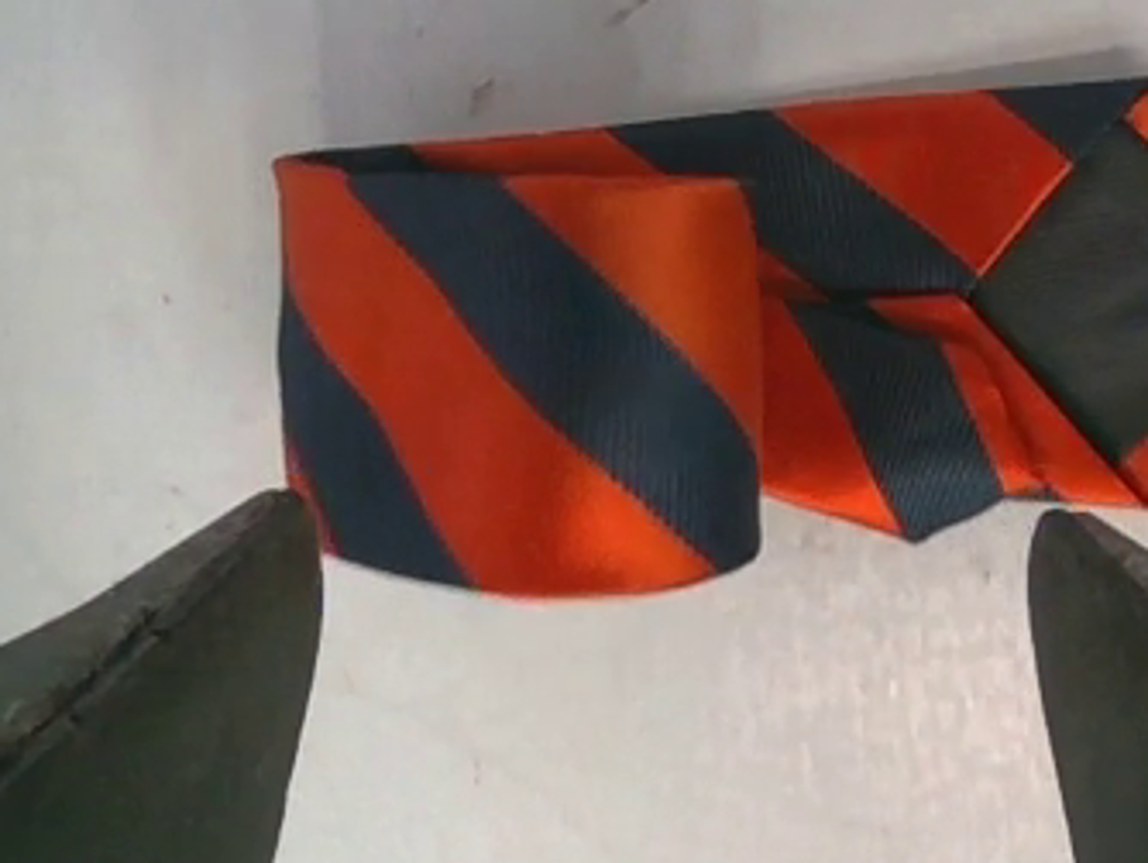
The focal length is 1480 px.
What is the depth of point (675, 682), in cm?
27.3
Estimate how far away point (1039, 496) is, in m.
0.244
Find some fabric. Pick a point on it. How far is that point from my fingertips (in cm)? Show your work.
Where the fingertips would meet: pixel (659, 543), depth ≈ 14.9 cm
Fabric: pixel (902, 311), depth ≈ 24.1 cm
Forward = object depth - fingertip depth = 24.1 - 14.9 = 9.2 cm
Right of the fingertips ≈ 3.8 cm
Down from the fingertips ≈ -2.7 cm
Distance = √(forward² + right² + down²) = √(9.2² + 3.8² + (-2.7)²) = 10.3 cm
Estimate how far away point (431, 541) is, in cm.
20.3
